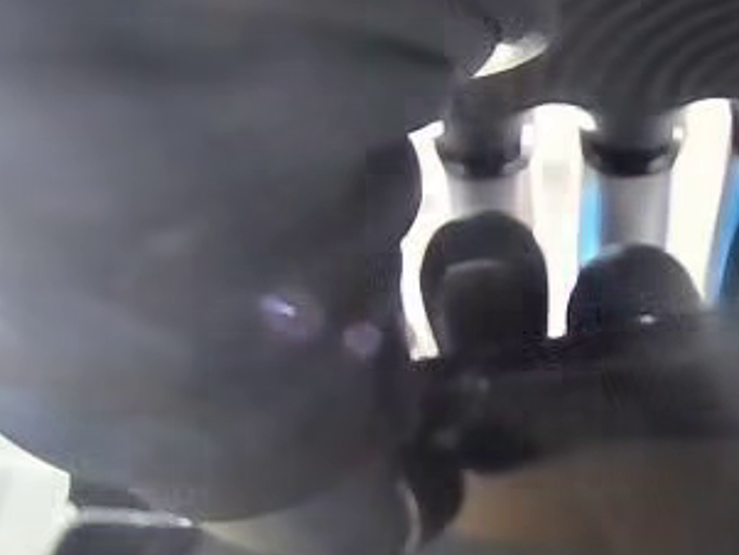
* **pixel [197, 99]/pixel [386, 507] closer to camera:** Pixel [197, 99].
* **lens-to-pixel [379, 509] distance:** 7.7 centimetres.
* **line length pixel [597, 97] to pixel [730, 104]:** 1.9 centimetres.
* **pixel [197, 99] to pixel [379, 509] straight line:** 4.6 centimetres.
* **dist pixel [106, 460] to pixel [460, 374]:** 4.3 centimetres.
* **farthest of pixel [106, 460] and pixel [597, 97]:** Pixel [597, 97].
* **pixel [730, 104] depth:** 9.4 centimetres.
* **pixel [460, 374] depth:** 9.2 centimetres.
